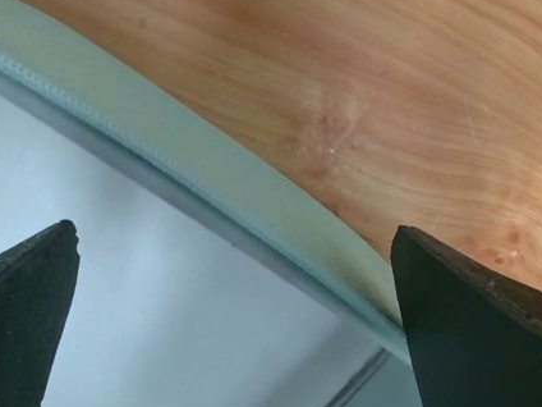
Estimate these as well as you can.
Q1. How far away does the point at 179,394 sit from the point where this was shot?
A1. 0.235 m.

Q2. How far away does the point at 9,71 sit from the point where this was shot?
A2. 0.104 m.

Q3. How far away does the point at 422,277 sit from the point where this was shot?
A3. 0.129 m.

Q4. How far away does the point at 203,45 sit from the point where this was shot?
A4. 0.187 m.

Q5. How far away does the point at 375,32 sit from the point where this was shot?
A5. 0.194 m.

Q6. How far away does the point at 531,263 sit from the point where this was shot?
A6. 0.238 m.

